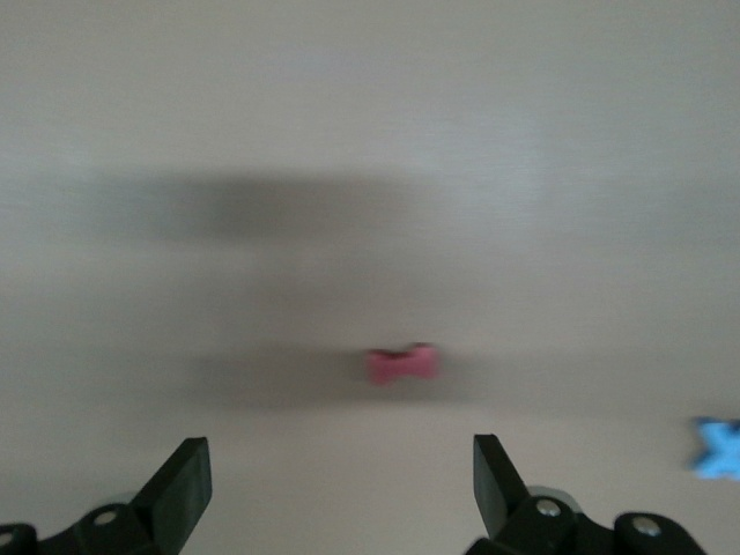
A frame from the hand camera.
Does the TCP fall short of the dark red letter after 4 centimetres along its heading? Yes
Horizontal and vertical move so the jaws point at the dark red letter? Roughly is fine. Shift it 3 centimetres right and 1 centimetre up.
